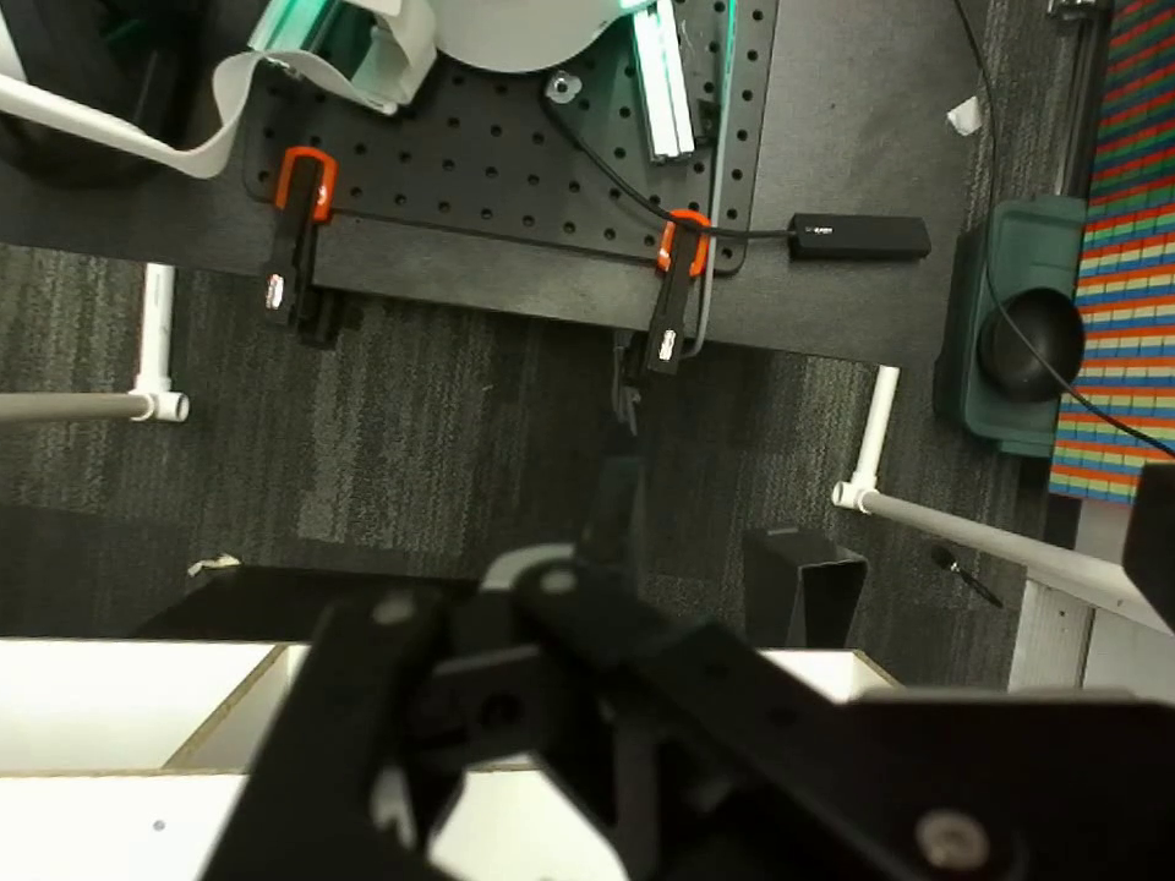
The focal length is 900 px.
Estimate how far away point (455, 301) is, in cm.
58.5
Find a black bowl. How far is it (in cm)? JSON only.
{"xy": [1044, 313], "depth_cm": 158.1}
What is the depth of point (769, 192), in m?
0.62
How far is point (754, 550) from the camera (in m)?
1.48
